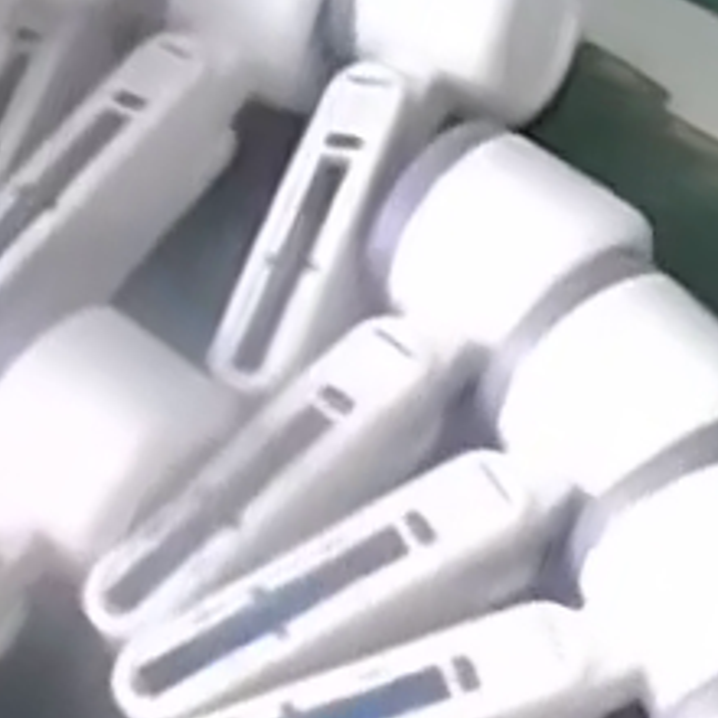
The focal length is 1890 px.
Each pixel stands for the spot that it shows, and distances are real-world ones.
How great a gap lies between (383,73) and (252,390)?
9.8cm

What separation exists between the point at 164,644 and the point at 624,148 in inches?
8.07

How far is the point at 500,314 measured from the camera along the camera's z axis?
0.46 metres

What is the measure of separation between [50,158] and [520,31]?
129 millimetres

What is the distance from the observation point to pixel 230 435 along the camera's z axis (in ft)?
1.46

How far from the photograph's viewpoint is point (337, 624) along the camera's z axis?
1.359 ft

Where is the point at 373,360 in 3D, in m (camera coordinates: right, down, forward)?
(0.004, 0.000, 0.453)

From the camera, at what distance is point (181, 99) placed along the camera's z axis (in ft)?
1.66

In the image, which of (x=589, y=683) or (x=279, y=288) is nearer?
(x=589, y=683)

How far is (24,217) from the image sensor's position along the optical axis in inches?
19.18

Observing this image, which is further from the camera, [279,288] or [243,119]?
[243,119]

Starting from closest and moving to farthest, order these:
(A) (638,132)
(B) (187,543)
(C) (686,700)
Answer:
1. (C) (686,700)
2. (B) (187,543)
3. (A) (638,132)

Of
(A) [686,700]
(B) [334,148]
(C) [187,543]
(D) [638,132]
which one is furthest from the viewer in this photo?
(D) [638,132]

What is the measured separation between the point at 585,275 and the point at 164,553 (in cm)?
12.1

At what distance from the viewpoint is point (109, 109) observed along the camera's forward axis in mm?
500

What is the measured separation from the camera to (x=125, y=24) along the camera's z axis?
528 millimetres

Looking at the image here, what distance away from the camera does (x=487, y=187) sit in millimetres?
459

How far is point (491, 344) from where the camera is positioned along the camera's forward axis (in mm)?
455

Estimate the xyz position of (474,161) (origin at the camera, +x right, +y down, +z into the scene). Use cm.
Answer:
(2.8, -4.8, 46.1)

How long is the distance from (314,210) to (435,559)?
0.11m

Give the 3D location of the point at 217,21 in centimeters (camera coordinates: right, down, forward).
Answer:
(-3.9, -9.3, 52.6)

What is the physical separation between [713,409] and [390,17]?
0.15m

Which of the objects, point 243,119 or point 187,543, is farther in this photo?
point 243,119
